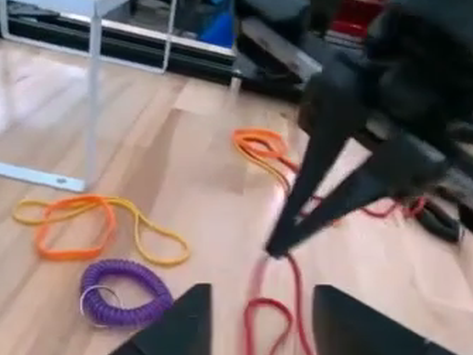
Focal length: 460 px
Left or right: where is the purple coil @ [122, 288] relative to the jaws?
left
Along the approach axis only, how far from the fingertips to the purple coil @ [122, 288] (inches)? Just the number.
5.8
